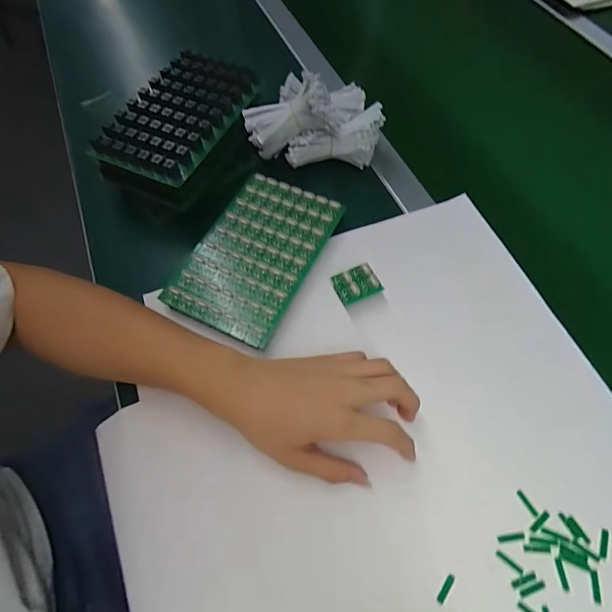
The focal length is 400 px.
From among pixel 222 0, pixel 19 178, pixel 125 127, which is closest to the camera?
pixel 125 127

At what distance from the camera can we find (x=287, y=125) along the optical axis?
453 millimetres

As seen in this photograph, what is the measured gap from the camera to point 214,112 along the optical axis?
438mm

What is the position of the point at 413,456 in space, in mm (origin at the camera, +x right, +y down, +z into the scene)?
(87, 122, 328)

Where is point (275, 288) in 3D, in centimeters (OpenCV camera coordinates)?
(-3.0, -1.7, 40.1)

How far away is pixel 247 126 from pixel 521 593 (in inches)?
19.50

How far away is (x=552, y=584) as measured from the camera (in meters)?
0.296

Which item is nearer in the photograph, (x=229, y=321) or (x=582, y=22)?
(x=229, y=321)

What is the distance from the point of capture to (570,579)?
11.72 inches

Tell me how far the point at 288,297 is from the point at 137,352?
0.146 m

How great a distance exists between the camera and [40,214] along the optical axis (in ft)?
2.589

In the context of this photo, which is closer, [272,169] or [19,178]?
[272,169]

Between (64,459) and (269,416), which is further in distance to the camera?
(64,459)

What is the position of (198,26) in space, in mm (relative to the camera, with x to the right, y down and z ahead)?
(-268, -699, 1008)

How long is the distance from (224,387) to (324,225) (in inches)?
8.33

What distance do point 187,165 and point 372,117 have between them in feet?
0.728

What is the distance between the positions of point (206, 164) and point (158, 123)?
0.205 ft

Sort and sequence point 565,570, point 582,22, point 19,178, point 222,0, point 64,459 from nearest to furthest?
1. point 565,570
2. point 64,459
3. point 582,22
4. point 19,178
5. point 222,0

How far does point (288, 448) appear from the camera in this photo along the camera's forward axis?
310 millimetres

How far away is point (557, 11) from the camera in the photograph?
26.86 inches

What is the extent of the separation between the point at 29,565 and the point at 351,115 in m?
0.586

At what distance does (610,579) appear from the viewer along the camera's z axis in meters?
0.296

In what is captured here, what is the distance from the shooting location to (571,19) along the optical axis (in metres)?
0.671
